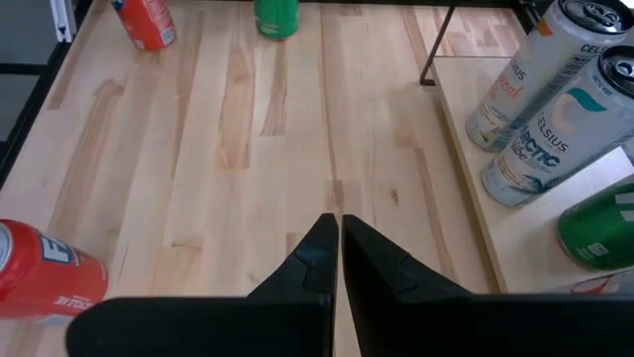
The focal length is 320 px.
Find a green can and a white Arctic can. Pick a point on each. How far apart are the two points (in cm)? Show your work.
Green can: pixel (278, 18), depth: about 46.2 cm
White Arctic can: pixel (581, 125), depth: about 22.5 cm
Gap in the image plane: about 30.8 cm
Depth gap = 46.2 - 22.5 = 23.7 cm
Straight-line distance = sqrt(gap in the image plane^2 + depth gap^2) = sqrt(30.8^2 + 23.7^2) = 38.9 cm
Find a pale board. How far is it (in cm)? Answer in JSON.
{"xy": [533, 267], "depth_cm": 30.0}
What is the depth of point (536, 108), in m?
0.291
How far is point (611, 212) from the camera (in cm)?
25.7
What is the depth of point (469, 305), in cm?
3.6
